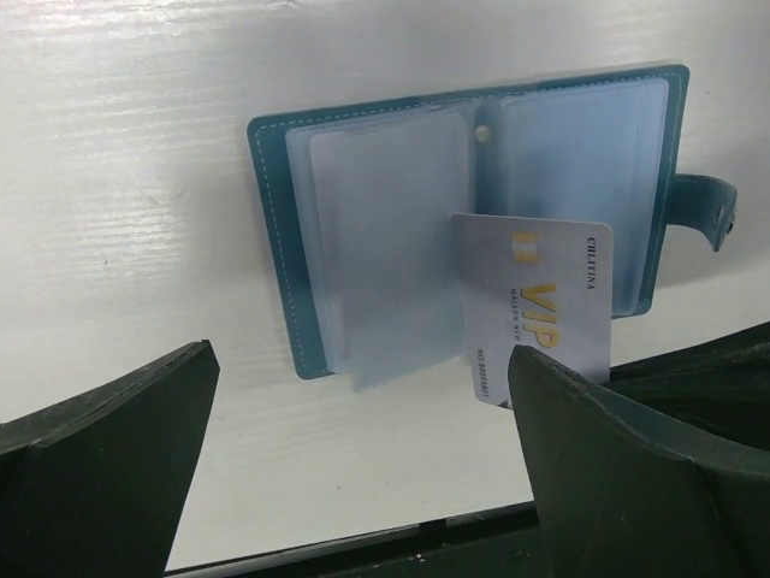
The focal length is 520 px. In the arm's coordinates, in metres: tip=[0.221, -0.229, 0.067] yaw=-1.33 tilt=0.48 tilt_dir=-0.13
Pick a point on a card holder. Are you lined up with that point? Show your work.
Card holder: at (555, 149)
Spot straight below the gripper: (342, 273)
Error right in the picture ≈ 0.076 m
Error up in the picture ≈ 0.045 m
Picture right, in the arm's axes = (cos(yaw), sin(yaw)) = (cos(-1.33), sin(-1.33)) = (0.238, -0.971)
Picture up, in the arm's axes = (-sin(yaw), cos(yaw)) = (0.971, 0.238)
Move = error right * picture right + error up * picture up = 0.076 * (0.238, -0.971) + 0.045 * (0.971, 0.238) = (0.062, -0.063) m
Target = tip + move = (0.221, -0.229) + (0.062, -0.063) = (0.283, -0.292) m
Length of the move = sqrt(0.062^2 + (-0.063)^2) = 0.088 m
Lined up (within 0.02 m)? 0.088 >= 0.02, so no
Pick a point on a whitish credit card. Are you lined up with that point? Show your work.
Whitish credit card: at (533, 261)
Spot straight below the gripper: (342, 273)
Error right in the picture ≈ 0.059 m
Error up in the picture ≈ 0.014 m
Picture right, in the arm's axes = (cos(yaw), sin(yaw)) = (cos(-1.33), sin(-1.33)) = (0.238, -0.971)
Picture up, in the arm's axes = (-sin(yaw), cos(yaw)) = (0.971, 0.238)
Move = error right * picture right + error up * picture up = 0.059 * (0.238, -0.971) + 0.014 * (0.971, 0.238) = (0.028, -0.054) m
Target = tip + move = (0.221, -0.229) + (0.028, -0.054) = (0.249, -0.283) m
Length of the move = sqrt(0.028^2 + (-0.054)^2) = 0.061 m
Lined up (within 0.02 m)? 0.061 >= 0.02, so no
